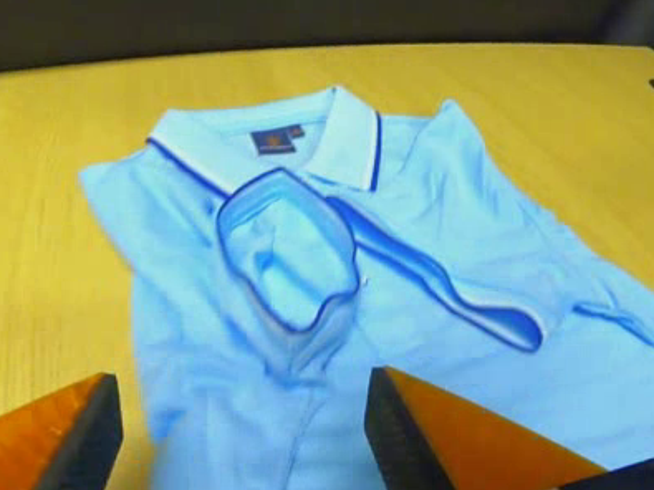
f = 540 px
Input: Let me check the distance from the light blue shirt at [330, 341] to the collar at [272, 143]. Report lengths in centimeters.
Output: 18.6
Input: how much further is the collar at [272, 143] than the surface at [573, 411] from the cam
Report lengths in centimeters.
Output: 15.5
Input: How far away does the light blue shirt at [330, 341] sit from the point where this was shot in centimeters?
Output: 23.0
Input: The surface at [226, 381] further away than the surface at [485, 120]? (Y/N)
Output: N
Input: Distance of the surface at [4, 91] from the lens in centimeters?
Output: 37.2
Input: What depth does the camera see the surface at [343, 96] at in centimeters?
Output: 38.7
